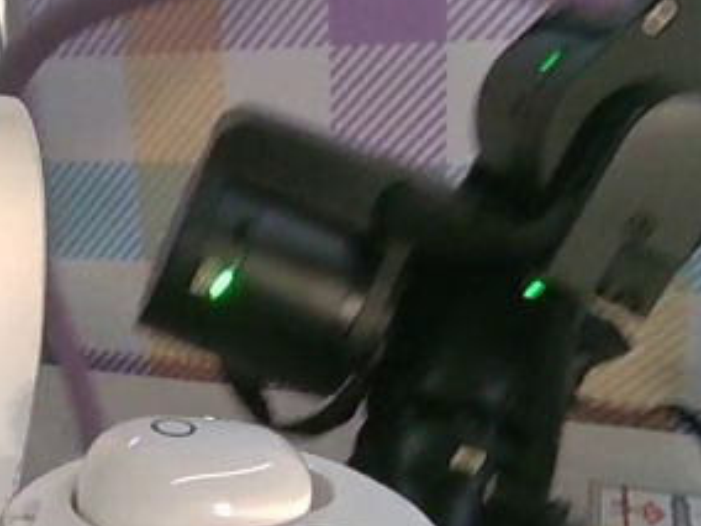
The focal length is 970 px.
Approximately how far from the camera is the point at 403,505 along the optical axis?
0.087 metres

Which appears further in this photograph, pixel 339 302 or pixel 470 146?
pixel 470 146

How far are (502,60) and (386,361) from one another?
0.092 m

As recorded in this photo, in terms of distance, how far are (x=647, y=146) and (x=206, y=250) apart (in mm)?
107

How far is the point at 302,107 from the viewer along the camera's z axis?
772mm

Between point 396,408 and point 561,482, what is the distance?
37.4cm

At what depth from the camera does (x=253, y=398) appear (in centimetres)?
28.7

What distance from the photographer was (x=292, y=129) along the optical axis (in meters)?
0.254

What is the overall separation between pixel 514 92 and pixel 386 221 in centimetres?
5.1

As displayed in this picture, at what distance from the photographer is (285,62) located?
0.766m

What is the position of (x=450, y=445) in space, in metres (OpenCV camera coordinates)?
(0.026, 0.048, 0.256)

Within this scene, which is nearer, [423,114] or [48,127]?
[423,114]

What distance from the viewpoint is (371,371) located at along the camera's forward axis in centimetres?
27.3

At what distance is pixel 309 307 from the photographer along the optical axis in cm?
25.2

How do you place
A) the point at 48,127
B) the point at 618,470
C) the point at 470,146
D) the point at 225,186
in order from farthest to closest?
the point at 48,127 > the point at 470,146 > the point at 618,470 > the point at 225,186

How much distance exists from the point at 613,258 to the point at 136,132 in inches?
24.82

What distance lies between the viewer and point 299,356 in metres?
0.256

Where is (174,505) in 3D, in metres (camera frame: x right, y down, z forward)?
(-0.014, 0.020, 0.076)

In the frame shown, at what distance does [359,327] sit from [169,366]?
64.1cm

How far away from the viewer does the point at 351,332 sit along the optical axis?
10.00 inches

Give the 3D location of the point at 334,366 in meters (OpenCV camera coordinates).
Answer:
(-0.005, 0.028, 0.257)

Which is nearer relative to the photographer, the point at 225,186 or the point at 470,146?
the point at 225,186

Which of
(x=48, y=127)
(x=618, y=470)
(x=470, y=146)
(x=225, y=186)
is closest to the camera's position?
(x=225, y=186)
